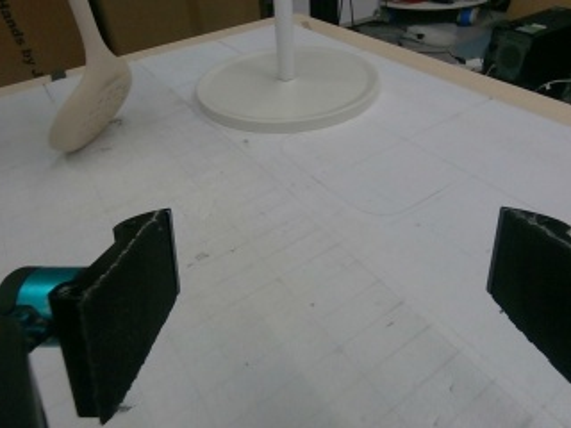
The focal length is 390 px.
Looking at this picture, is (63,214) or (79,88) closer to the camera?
(63,214)

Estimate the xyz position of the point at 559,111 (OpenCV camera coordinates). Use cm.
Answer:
(27.6, -10.3, 38.2)

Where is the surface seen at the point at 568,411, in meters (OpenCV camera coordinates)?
(0.127, 0.089, 0.171)

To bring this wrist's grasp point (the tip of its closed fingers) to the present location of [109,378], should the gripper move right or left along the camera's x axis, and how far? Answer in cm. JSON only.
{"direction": "left", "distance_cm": 4.2}

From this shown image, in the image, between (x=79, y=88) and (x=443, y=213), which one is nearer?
(x=443, y=213)

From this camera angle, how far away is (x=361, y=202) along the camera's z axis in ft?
0.954

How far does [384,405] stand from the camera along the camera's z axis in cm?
18.0

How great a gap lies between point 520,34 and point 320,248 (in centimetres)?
148.6

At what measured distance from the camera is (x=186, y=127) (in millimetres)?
397

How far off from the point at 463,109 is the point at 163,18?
4.469 feet

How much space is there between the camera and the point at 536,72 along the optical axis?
1.405 metres

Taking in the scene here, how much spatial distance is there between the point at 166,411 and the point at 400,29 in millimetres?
2644

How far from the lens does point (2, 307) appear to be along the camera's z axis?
70 millimetres

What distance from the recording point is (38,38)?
1.280 metres

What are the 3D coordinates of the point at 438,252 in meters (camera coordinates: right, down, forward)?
(0.098, 0.025, 0.248)

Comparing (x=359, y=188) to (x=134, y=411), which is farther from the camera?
(x=359, y=188)

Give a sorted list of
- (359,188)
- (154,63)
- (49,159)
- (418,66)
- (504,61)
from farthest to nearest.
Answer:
1. (504,61)
2. (154,63)
3. (418,66)
4. (49,159)
5. (359,188)

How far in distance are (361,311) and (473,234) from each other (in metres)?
0.100

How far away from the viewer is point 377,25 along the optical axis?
2.456 m

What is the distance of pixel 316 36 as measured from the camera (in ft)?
1.912

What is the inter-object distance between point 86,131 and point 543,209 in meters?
0.386

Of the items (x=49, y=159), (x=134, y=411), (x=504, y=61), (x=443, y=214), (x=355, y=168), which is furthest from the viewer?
(x=504, y=61)

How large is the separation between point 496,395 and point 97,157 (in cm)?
36.1

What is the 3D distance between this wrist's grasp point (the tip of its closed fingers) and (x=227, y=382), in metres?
0.120

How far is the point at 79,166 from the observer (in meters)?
0.356

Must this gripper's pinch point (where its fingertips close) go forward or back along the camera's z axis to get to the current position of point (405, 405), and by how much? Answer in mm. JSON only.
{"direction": "forward", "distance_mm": 67}

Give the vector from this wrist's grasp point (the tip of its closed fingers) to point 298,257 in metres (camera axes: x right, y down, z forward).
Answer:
(-0.002, 0.022, 0.141)
